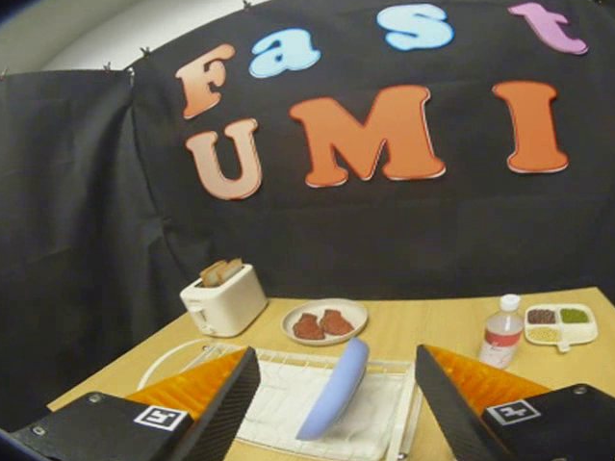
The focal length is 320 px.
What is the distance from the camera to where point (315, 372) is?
20.70 inches

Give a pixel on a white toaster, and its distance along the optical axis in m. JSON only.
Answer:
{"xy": [225, 300], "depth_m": 0.678}

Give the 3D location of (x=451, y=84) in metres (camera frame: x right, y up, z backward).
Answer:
(0.297, 0.359, -0.548)

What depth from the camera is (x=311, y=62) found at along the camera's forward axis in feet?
2.125

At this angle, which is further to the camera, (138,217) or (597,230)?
(138,217)

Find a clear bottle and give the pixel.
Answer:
(502, 332)

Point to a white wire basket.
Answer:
(173, 358)

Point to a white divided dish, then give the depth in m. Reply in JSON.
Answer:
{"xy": [562, 324], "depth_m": 0.454}

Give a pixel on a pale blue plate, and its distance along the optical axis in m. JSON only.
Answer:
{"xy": [334, 389], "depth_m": 0.258}

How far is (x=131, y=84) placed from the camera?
91.9cm

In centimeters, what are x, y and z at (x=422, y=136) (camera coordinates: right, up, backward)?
(24.1, 23.4, -61.6)

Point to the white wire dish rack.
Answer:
(401,422)

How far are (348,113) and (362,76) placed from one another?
4.10 inches

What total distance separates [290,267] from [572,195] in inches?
29.77

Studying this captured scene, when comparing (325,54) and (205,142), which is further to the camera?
(205,142)

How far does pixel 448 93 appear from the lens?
0.559 meters

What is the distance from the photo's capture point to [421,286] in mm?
730

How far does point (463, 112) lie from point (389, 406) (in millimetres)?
655

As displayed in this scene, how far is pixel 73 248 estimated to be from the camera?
0.840m

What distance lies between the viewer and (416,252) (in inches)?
27.92

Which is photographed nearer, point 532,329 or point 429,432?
point 429,432

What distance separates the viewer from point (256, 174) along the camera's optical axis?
2.666 feet

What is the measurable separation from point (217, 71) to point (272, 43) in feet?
0.604
